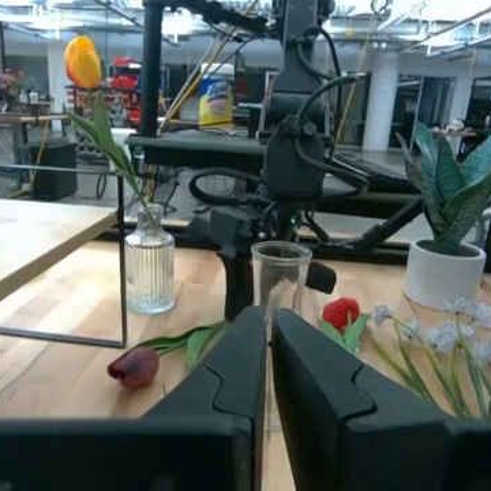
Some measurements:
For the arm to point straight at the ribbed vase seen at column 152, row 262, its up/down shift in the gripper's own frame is 13 centimeters down.
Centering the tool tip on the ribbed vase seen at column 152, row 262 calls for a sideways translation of 10 centimeters to the left.
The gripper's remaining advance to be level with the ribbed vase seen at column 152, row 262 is 38 centimeters.
